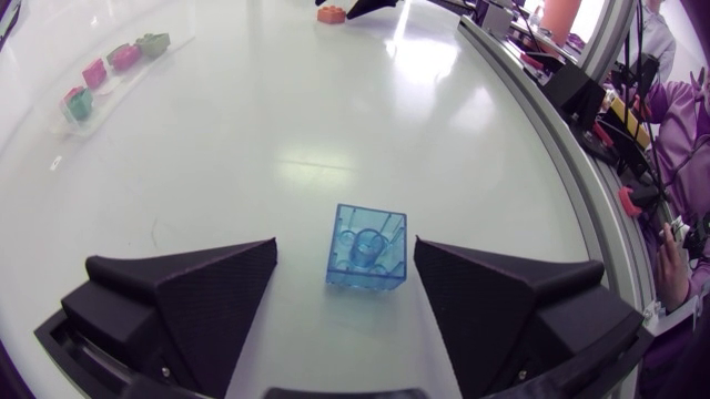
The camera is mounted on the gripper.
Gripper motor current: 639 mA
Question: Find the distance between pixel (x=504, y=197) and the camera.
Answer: 15.8 centimeters

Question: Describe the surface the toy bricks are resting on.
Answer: A glossy white tabletop

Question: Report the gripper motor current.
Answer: 639 mA

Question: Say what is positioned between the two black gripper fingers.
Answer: A translucent blue toy brick

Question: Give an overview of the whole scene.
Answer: A gripper with two black fingers is over a shiny white table, with a see-through blue toy brick between its fingers. More toy bricks in pink, green and orange sit farther away, some of them in a row on a clear tray-like piece. Along the right side there is a metal rail with equipment and cables, and people in purple and pale clothing are partly visible.

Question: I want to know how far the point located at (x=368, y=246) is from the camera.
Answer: 10.8 centimeters

